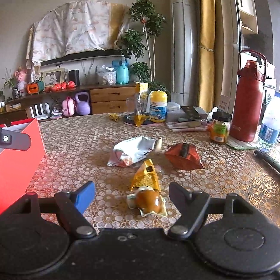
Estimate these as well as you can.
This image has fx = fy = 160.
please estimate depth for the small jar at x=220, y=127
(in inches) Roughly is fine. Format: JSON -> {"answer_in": 16}
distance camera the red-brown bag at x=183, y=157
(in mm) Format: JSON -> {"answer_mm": 301}
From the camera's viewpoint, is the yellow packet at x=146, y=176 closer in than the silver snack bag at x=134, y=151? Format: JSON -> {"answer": true}
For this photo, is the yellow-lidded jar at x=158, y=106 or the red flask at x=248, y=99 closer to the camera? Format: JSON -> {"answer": "red flask"}
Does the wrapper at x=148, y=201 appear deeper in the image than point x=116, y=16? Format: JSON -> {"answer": false}
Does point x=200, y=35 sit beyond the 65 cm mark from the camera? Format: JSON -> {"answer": true}
